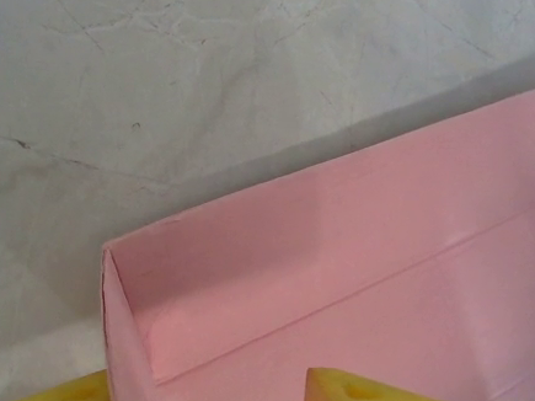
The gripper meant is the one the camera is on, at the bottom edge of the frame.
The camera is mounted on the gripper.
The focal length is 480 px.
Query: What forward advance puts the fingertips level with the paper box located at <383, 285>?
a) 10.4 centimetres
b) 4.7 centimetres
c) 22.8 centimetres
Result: b) 4.7 centimetres
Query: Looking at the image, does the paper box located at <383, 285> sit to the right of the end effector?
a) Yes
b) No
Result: a) Yes
